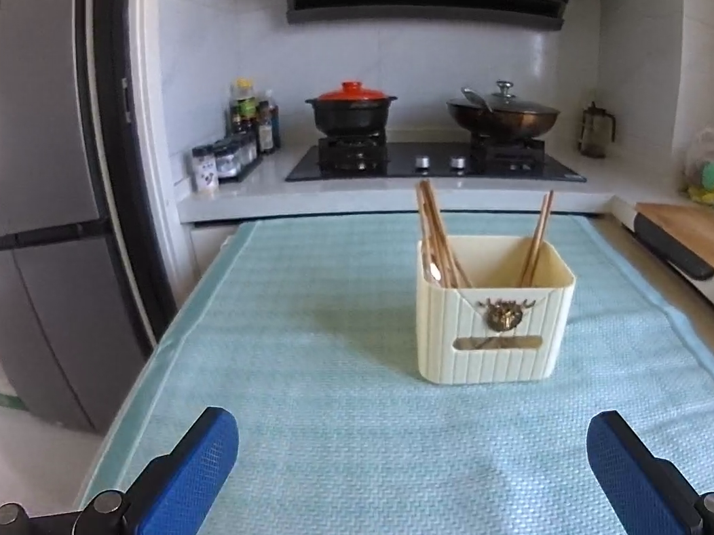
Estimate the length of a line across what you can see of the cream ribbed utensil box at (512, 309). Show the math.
True size ≈ 15.9 cm
Opposite edges: (417, 309), (569, 309)
Size in pixels = 569 - 417 = 152 px
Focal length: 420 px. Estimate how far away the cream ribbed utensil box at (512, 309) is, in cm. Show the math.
Distance = focal length · true size / size in pixels = 420 · 15.9 / 152 = 43.9 cm
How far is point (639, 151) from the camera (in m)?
1.10
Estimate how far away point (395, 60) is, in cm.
124.1
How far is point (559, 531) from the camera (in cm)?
30.1
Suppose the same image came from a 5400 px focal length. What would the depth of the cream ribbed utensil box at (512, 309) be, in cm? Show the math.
Distance = focal length · true size / size in pixels = 5400 · 15.9 / 152 = 564.9 cm
